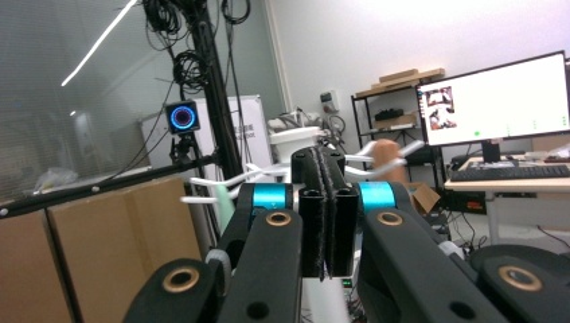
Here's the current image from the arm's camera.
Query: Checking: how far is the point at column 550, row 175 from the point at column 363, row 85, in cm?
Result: 219 cm.
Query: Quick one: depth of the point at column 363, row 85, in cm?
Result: 319 cm.
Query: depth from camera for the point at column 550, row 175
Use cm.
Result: 120 cm.
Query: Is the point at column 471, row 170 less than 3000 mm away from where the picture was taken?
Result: Yes.
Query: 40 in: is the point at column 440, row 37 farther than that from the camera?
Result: Yes.
